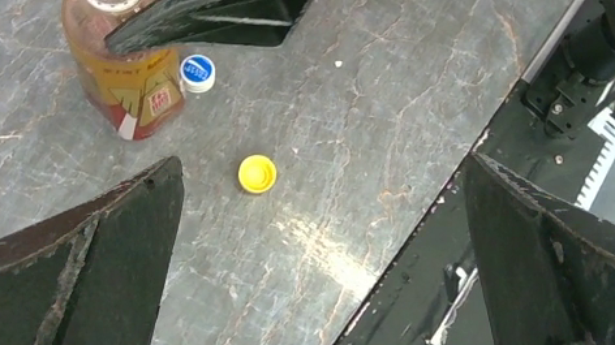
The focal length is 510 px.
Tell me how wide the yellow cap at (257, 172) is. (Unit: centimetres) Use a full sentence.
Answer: The physical width of the yellow cap at (257, 172) comes out to 3.1 cm.
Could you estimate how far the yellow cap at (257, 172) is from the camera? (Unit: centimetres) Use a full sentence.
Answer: The yellow cap at (257, 172) sits 42.5 cm from the camera.
